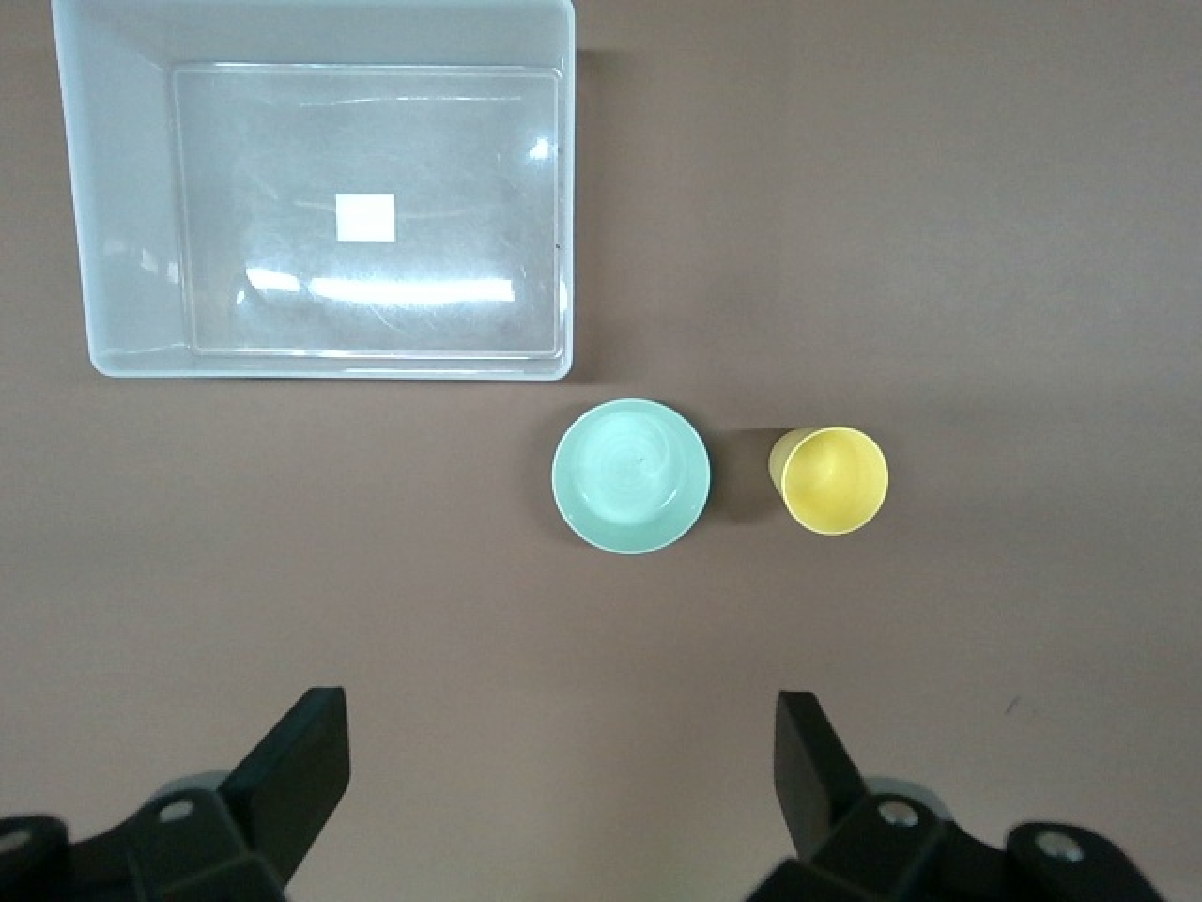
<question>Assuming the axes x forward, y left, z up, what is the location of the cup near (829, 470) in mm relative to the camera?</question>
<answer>(572, -175, -9)</answer>
